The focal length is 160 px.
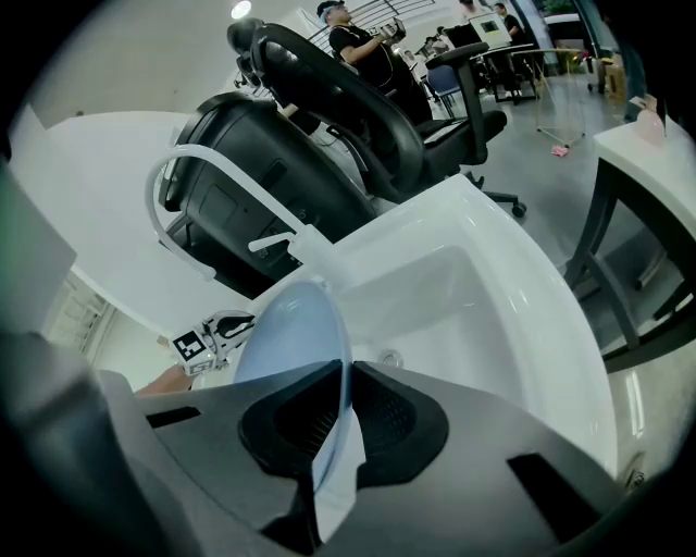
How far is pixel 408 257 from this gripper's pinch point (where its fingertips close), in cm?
17.7

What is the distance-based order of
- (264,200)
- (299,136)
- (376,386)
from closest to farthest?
1. (376,386)
2. (264,200)
3. (299,136)

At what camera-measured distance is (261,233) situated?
575 mm

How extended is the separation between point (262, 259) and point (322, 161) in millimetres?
465

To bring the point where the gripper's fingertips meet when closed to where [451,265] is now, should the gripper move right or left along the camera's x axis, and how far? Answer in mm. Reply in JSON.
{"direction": "right", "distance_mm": 150}

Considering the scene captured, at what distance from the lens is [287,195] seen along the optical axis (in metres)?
0.499

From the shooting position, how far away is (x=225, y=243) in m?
0.592

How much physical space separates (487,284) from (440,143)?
0.508 meters

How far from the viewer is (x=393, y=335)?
31.8cm

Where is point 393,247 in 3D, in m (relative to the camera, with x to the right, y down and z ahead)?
(0.067, -0.049, 0.255)

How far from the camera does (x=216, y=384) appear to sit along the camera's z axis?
538 millimetres

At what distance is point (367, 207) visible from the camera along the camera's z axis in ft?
2.165

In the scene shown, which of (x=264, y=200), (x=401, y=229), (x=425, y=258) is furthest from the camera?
(x=401, y=229)

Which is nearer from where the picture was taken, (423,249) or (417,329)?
(423,249)

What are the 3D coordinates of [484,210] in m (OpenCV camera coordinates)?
(0.176, -0.090, 0.172)

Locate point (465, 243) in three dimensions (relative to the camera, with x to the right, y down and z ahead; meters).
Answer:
(0.147, -0.045, 0.182)

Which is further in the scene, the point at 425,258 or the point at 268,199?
the point at 425,258

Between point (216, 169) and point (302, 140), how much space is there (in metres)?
0.306

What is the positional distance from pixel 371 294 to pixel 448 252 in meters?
0.139

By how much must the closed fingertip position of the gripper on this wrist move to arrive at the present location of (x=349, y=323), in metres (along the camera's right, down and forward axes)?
(0.004, 0.042, 0.231)

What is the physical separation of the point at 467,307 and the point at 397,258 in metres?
0.139

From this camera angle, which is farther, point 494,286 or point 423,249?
point 423,249

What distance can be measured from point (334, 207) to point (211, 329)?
524 mm

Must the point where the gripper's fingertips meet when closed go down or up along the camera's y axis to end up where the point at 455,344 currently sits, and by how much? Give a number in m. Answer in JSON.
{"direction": "down", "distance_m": 0.062}

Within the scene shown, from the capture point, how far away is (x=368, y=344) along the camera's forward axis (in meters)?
0.349

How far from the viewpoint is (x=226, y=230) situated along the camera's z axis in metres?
0.545

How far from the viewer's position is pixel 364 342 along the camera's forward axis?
1.152 ft
